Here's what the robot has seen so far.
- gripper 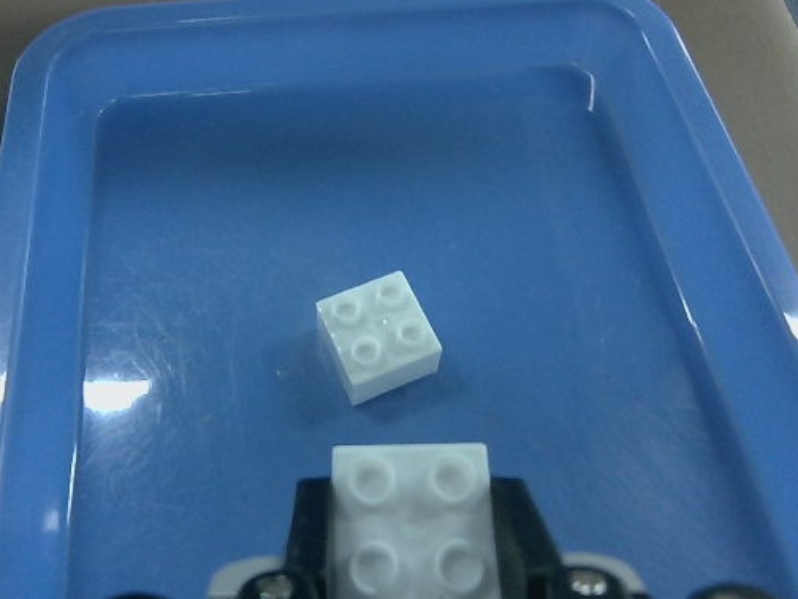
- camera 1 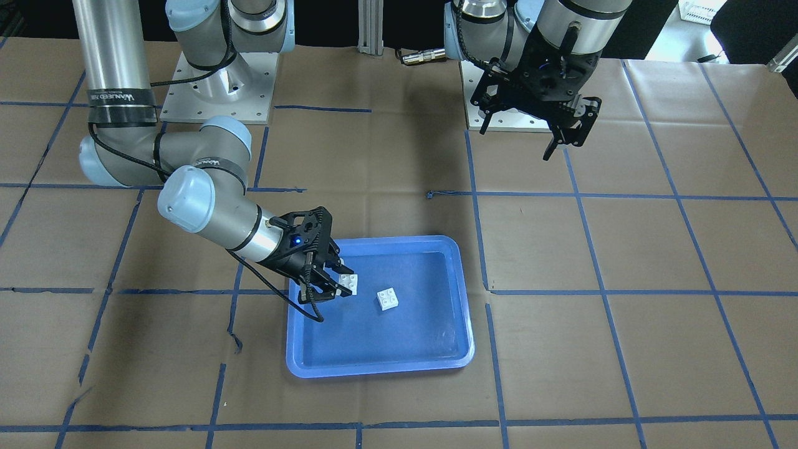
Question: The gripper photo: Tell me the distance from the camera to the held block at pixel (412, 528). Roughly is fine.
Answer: 0.14 meters.

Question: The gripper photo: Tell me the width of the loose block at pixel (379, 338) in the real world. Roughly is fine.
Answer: 0.03 meters.

